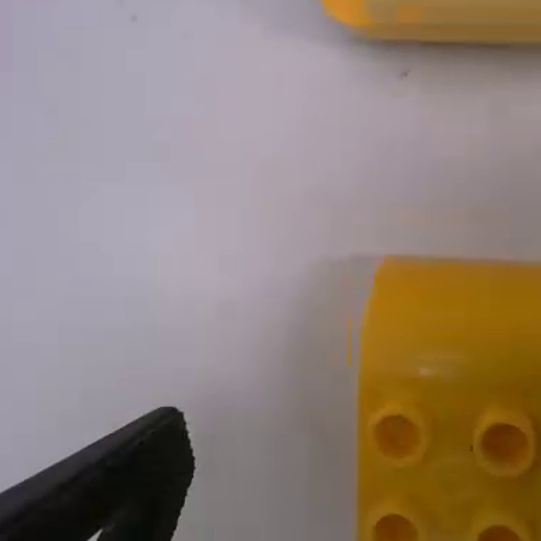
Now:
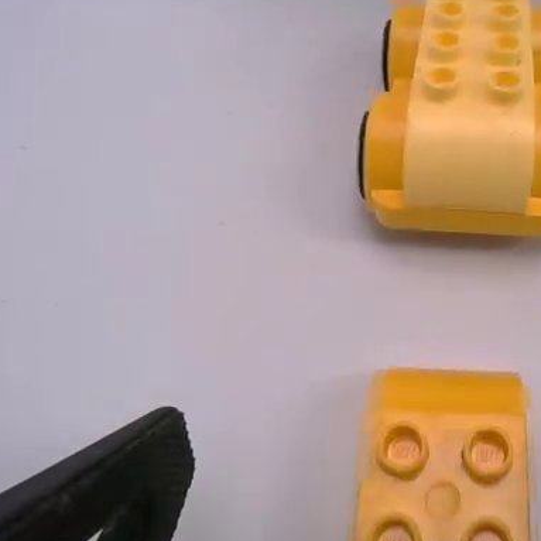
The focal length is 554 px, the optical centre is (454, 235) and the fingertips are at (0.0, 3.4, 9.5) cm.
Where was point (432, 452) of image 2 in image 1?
[436, 432]
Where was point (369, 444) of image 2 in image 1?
[364, 412]
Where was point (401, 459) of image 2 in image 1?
[401, 437]
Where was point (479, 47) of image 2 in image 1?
out of view
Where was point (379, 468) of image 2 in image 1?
[378, 445]
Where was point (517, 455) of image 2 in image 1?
[535, 442]
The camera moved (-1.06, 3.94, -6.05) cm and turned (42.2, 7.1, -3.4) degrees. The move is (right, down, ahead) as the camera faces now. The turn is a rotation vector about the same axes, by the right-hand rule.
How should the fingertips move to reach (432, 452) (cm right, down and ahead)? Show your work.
In image 1: (436, 432)
Lens distortion: small
Without the rotation = (436, 432) rotated by (-42.2, -7.1, 3.4) degrees = (263, 1278)
Disparity in y = 1278 - 452 = 826 px
Pixels from centre = 1278 - 235 = 1043 px
Depth = (focal length · move down - pixels from centre · move ahead) / disparity = (554 · 3.94 - 1043 · (-6.05)) / 826 = (2182.76 - (-6310.15)) / 826 = 8492.91 / 826 = 10.3 cm
Right of the camera = (x - centre x) · depth / focal length = (432 - 454) · 10.3 / 554 = -0.4 cm
Down from the camera = (y - centre y) · depth / focal length = (452 - 235) · 10.3 / 554 = 4.0 cm
Offset = (right, down, depth) - fingertips = (-0.4, 4.0, 10.3) - (0.0, 3.4, 9.5) = (-0.4, 0.6, 0.8) cm
Is that point where the fingertips would close? yes
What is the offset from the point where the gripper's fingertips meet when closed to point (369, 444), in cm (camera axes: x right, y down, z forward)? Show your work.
In image 1: (364, 412)
Lens distortion: small
Without the rotation = (364, 412) rotated by (-42.2, -7.1, 3.4) degrees = (127, 1210)
Disparity in y = 1210 - 444 = 766 px
Pixels from centre = 1210 - 235 = 975 px
Depth = (focal length · move down - pixels from centre · move ahead) / disparity = (554 · 3.94 - 975 · (-6.05)) / 766 = (2182.76 - (-5898.75)) / 766 = 8081.51 / 766 = 10.6 cm
Right of the camera = (x - centre x) · depth / focal length = (369 - 454) · 10.6 / 554 = -1.6 cm
Down from the camera = (y - centre y) · depth / focal length = (444 - 235) · 10.6 / 554 = 4.0 cm
Offset = (right, down, depth) - fingertips = (-1.6, 4.0, 10.6) - (0.0, 3.4, 9.5) = (-1.6, 0.6, 1.1) cm
Is that point where the fingertips would close? maybe
